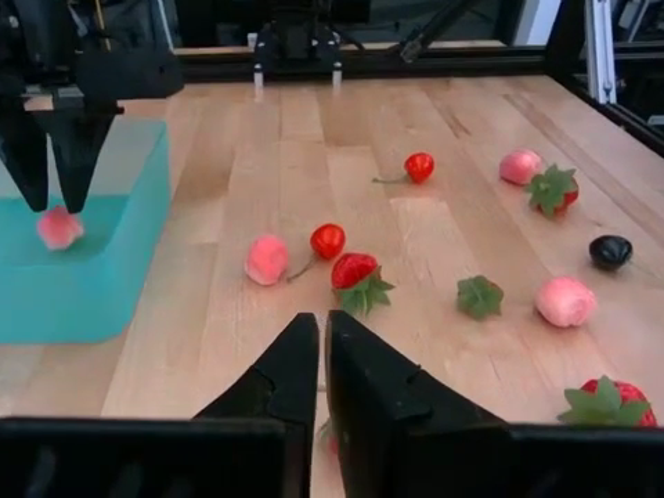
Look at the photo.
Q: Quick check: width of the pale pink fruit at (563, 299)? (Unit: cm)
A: Maybe 3.0 centimetres.
